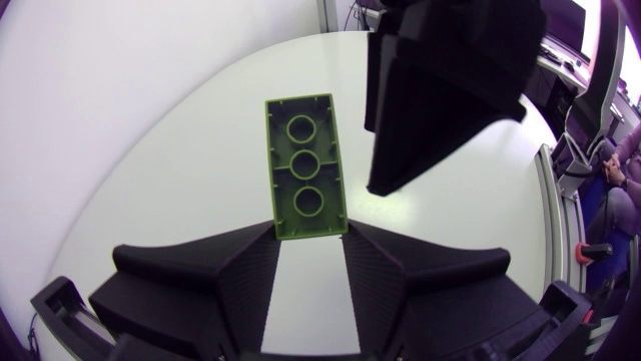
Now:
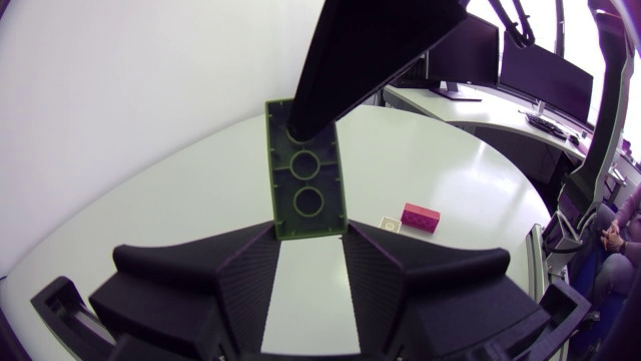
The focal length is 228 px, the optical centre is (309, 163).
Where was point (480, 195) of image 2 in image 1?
hidden
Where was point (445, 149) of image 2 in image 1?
hidden
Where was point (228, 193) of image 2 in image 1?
[225, 142]
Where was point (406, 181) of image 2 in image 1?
hidden
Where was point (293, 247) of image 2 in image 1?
hidden
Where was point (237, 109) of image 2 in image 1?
[218, 58]
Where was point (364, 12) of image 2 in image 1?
moved
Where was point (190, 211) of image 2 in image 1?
[190, 171]
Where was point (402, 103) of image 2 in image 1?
hidden
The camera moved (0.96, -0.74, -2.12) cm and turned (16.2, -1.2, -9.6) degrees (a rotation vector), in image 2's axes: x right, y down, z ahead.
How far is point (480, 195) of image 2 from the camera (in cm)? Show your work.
In image 1: hidden, so can't triangulate
Estimated depth: about 39.2 cm
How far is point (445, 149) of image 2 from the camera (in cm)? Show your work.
In image 1: hidden, so can't triangulate
Estimated depth: about 56.4 cm
